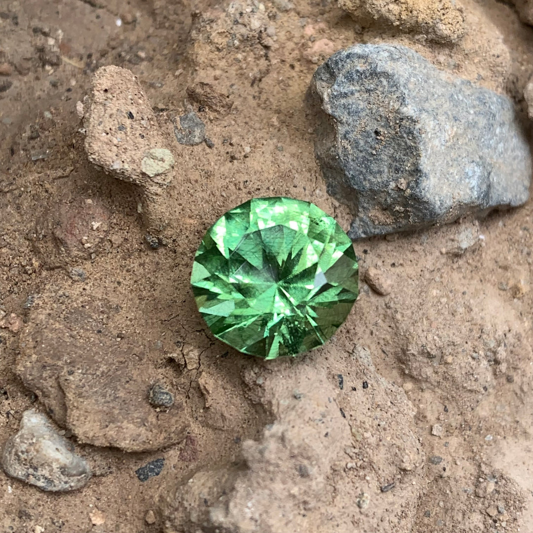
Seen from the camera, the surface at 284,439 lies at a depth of 4.8 centimeters.
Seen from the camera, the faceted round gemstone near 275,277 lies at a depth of 4.7 centimeters.
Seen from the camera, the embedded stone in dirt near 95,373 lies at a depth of 5.0 centimeters.
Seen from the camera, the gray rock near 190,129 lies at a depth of 5.3 centimeters.
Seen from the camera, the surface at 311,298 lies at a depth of 4.8 centimeters.
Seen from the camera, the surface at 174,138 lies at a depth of 5.3 centimeters.
